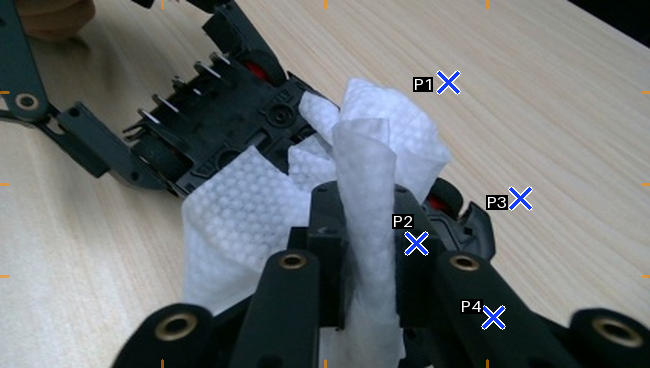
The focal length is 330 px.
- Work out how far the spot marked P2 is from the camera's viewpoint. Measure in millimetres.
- around 71 millimeters
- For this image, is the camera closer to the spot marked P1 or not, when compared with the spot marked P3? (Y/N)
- N
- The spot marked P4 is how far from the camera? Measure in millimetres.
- around 52 millimeters
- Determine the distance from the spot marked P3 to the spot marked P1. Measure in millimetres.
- around 94 millimeters
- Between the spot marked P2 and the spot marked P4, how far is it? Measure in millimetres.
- around 22 millimeters
